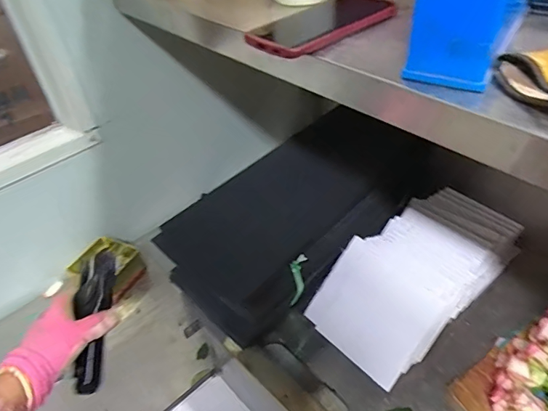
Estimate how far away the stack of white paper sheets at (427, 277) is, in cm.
76.9
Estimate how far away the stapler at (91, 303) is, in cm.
54.6
